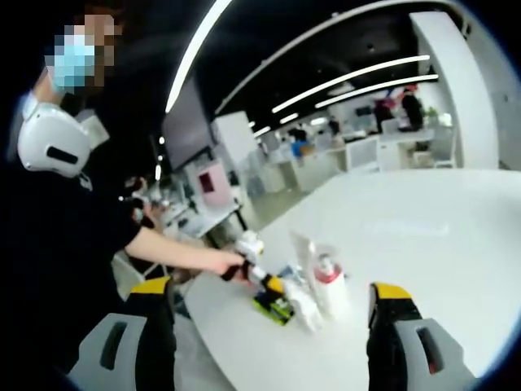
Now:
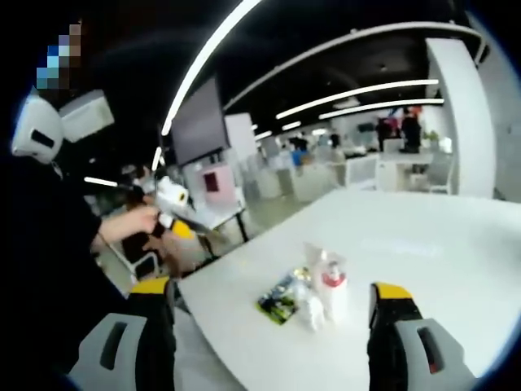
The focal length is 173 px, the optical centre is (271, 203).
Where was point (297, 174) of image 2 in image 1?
[298, 165]
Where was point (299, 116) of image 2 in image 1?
[296, 108]
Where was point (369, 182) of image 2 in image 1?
[372, 165]
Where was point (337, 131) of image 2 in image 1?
[335, 118]
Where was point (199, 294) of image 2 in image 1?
[199, 298]
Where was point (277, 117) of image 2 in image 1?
[273, 111]
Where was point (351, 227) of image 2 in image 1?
[353, 213]
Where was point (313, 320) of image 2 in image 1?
[308, 320]
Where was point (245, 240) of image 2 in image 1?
hidden
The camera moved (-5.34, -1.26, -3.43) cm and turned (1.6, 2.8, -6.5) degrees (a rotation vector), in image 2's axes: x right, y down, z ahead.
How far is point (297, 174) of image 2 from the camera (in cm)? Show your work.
In image 1: (298, 165)
Lens distortion: small
With the camera's turn undone = (298, 165) rotated by (-1.6, -2.8, 6.5) degrees = (293, 173)
Shift in x = 293 - 297 = -4 px, too small to triangulate
Depth by eye ≈ 302.6 cm
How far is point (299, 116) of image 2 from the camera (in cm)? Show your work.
In image 1: (296, 108)
Lens distortion: too large to triangulate
Depth by eye ≈ 522.7 cm
